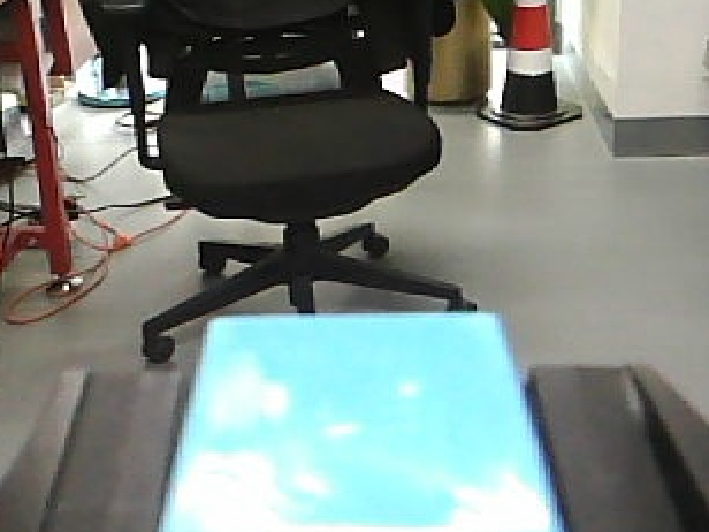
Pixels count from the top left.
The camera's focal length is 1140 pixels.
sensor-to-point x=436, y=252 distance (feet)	8.2
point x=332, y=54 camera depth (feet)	7.2
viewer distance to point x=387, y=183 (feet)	6.2
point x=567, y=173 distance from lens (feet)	9.3
